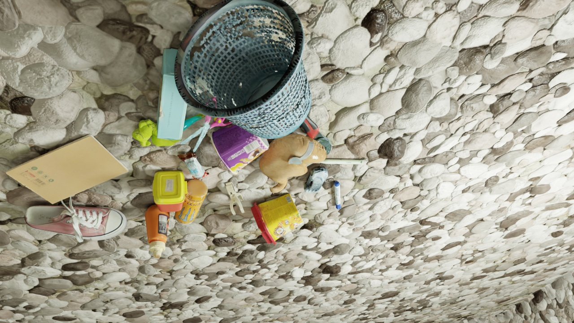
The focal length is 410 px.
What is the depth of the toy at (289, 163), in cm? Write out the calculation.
Edges: (270, 189), (325, 150)
True size ≈ 17.1 cm
Apparent size = √((325 - 270)² + (189 - 150)²) = 67 px
Distance from the camera = focal length × true size / apparent size = 410 × 17.1 / 67 = 104.6 cm
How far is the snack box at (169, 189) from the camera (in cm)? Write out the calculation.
Edges: (169, 170), (169, 212)
True size ≈ 10.5 cm
Apparent size = 212 - 170 = 42 px
Distance from the camera = focal length × true size / apparent size = 410 × 10.5 / 42 = 102.5 cm
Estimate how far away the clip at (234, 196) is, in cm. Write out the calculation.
Edges: (228, 181), (235, 215)
True size ≈ 9.6 cm
Apparent size = √((235 - 228)² + (215 - 181)²) = 35 px
Distance from the camera = focal length × true size / apparent size = 410 × 9.6 / 35 = 112.5 cm
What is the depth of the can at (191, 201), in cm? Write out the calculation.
Edges: (199, 179), (183, 223)
True size ≈ 12.7 cm
Apparent size = √((199 - 183)² + (223 - 179)²) = 47 px
Distance from the camera = focal length × true size / apparent size = 410 × 12.7 / 47 = 110.8 cm
